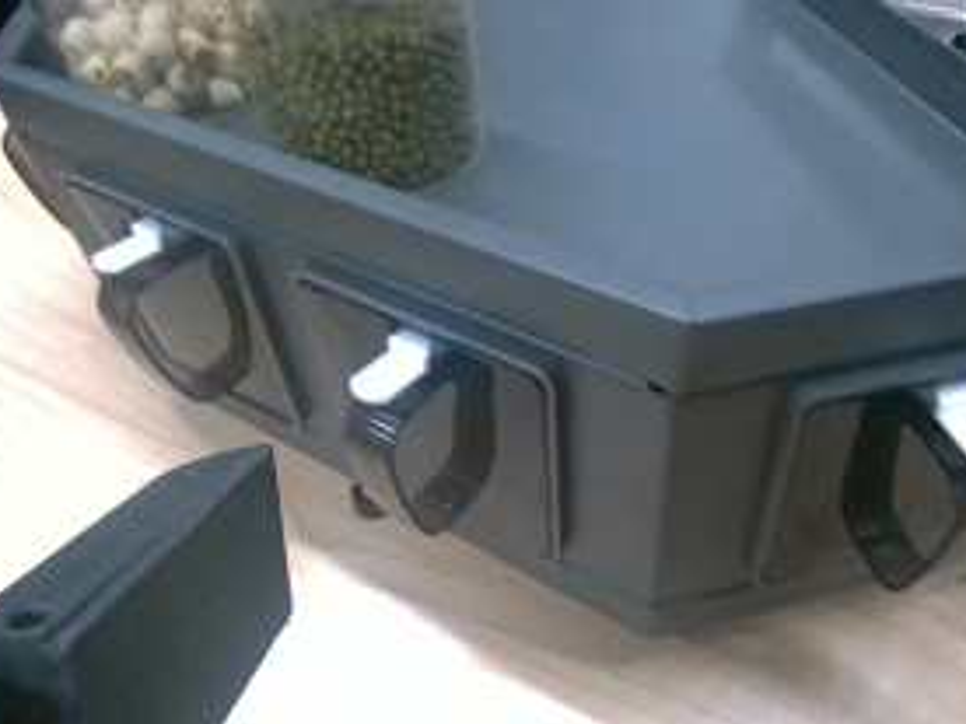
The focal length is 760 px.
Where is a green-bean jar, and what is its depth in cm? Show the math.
Location: (358, 61)
Endpoints: (250, 94), (474, 94)
Span in pixels = 474 - 250 = 224 px
True span ≈ 5.9 cm
Depth = focal length · true span / span in pixels = 760 · 5.9 / 224 = 20.0 cm
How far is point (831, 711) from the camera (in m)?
0.23
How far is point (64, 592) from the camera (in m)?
0.06
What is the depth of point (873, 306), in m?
0.15
